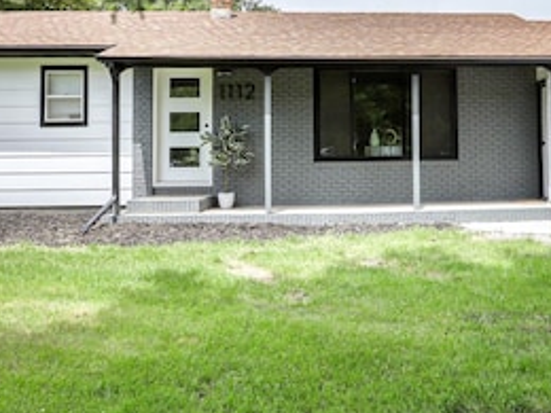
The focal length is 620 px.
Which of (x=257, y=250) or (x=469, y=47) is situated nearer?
(x=257, y=250)

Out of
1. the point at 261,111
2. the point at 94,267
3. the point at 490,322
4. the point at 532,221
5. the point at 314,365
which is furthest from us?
the point at 261,111

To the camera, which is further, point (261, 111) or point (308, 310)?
point (261, 111)

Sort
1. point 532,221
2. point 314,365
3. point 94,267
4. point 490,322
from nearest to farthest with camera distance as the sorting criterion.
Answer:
point 314,365 < point 490,322 < point 94,267 < point 532,221

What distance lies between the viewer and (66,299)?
207 inches

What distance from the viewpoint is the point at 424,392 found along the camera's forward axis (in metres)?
2.95

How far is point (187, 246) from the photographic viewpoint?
779cm

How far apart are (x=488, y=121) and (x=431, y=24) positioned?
2.84 metres

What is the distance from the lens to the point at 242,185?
11167mm

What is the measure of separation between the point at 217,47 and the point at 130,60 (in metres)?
1.41

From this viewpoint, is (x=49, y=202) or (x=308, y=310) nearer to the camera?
(x=308, y=310)

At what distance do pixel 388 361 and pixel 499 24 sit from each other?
35.5 feet

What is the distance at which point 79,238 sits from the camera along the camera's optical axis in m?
8.78

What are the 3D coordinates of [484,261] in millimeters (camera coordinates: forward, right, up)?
(6143, 2138, -560)

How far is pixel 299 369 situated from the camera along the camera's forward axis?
3.38 meters

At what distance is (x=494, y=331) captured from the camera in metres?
3.88

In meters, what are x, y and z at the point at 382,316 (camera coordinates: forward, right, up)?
(4.40, 0.77, -0.77)

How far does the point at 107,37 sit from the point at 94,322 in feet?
27.6

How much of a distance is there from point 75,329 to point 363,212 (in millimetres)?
6143

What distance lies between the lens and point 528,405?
278 cm

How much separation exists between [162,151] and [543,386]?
9542 mm

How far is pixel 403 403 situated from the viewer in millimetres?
2863

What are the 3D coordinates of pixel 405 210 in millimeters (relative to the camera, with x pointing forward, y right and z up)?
(9840, 2128, -61)
